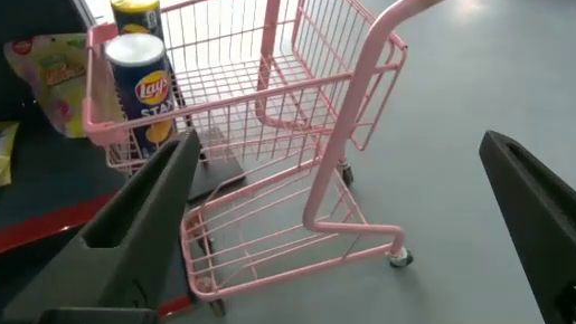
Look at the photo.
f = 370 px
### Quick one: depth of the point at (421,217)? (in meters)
1.25

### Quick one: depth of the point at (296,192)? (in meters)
1.29

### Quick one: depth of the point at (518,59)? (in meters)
1.78

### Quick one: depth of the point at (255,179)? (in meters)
1.33

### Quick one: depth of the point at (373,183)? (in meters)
1.34

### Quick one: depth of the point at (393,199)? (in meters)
1.29

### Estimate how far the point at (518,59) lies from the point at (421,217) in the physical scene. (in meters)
1.14

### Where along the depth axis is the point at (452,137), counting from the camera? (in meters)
1.46

